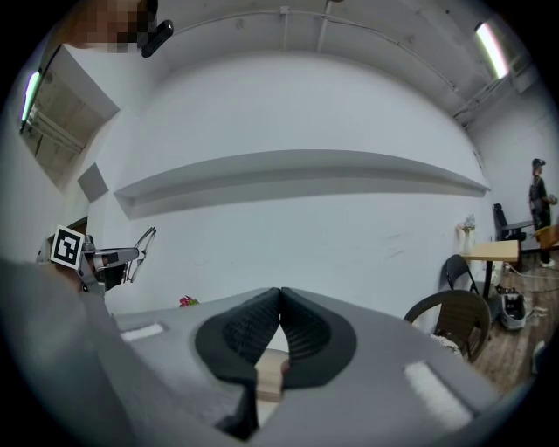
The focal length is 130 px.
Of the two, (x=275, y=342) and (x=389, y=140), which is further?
(x=389, y=140)

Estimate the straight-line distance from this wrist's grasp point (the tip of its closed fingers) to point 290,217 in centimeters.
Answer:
53.2

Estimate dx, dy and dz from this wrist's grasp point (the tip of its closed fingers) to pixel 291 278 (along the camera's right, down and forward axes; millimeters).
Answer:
(57, 207, 480)

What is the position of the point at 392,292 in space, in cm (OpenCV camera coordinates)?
(65.9, 41.6, 58.2)

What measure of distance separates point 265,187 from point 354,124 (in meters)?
0.593

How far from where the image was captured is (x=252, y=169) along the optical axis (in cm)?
63.1

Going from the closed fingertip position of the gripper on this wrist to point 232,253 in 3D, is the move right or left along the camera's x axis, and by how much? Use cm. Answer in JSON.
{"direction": "left", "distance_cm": 21.9}

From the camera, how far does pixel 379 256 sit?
61.4 cm

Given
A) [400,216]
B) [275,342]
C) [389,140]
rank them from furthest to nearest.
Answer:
1. [400,216]
2. [389,140]
3. [275,342]

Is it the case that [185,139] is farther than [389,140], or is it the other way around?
[389,140]

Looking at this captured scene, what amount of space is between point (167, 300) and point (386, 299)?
125.0cm

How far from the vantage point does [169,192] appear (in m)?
0.633

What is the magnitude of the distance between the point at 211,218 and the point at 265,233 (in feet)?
0.935

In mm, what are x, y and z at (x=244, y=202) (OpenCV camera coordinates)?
(-176, -100, 636)

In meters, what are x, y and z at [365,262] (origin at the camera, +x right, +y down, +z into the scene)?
(0.445, 0.210, 0.607)

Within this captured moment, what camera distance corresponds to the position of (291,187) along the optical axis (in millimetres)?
655

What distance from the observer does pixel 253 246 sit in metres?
0.604

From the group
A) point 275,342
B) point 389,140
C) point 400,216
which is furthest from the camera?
point 400,216

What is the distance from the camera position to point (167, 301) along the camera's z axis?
0.539m

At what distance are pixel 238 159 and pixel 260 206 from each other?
239 millimetres

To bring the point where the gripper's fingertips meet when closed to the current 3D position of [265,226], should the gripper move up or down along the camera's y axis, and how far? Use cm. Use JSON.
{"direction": "up", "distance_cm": 3.3}

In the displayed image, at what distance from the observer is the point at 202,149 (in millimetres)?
503

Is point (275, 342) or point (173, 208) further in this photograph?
point (173, 208)

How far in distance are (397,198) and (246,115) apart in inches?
39.59

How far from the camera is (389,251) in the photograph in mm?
620

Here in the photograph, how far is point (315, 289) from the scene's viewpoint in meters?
0.580

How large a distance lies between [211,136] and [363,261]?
38.48 inches
